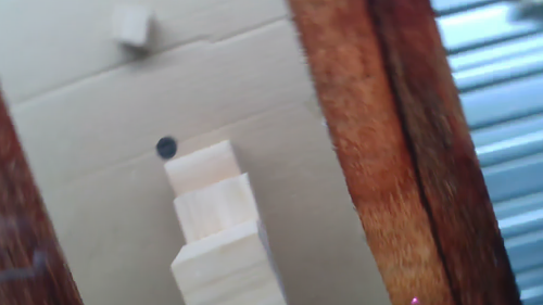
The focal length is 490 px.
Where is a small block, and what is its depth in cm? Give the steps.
Pixel: (133, 17)
Edge pixels: (114, 22), (150, 29)
Size in the image = √((150 − 114)² + (29 − 22)²) = 37 px
True size ≈ 3.2 cm
Distance = focal length × true size / size in the image = 490 × 3.2 / 37 = 42.4 cm
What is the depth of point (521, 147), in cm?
49.5
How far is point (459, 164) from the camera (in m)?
0.495
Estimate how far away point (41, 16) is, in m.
0.476
